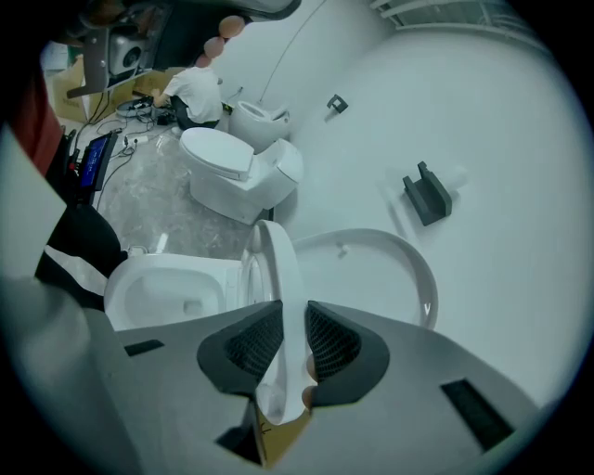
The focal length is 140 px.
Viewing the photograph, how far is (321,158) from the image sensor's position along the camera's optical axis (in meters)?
0.898

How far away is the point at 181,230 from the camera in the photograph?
71.9cm

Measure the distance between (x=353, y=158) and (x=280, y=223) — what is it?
667mm

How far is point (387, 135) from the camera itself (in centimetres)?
52.4

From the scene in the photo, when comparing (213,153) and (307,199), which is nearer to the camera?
(213,153)

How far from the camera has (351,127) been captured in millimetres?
745

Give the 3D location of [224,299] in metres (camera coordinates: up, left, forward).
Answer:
(-0.219, 0.249, 0.414)

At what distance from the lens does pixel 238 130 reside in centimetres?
117.9

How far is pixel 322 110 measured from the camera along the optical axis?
1130 millimetres

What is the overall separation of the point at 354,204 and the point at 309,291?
429mm

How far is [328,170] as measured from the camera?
0.805 metres

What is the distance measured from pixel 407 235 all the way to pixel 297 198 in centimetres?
74.6

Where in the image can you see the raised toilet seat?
(276,263)

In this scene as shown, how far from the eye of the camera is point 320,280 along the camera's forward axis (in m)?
0.353

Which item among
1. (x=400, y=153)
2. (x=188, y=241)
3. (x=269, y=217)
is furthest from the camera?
(x=269, y=217)

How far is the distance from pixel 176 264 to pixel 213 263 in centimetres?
11.7

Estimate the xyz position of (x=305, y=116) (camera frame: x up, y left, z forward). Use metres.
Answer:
(1.427, -0.090, 1.401)

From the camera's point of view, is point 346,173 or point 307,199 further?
point 307,199
